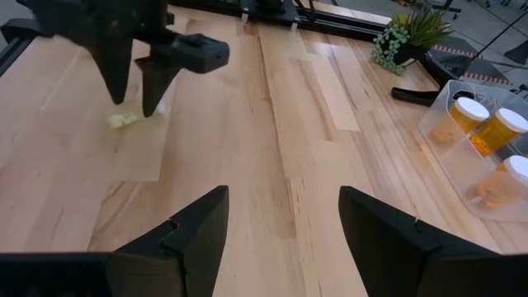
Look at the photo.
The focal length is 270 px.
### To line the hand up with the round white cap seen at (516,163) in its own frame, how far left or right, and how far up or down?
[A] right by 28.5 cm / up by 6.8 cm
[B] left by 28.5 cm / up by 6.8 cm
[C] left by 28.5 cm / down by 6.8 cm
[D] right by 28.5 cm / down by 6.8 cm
D

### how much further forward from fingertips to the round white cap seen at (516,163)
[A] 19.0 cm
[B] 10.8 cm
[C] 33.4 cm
A

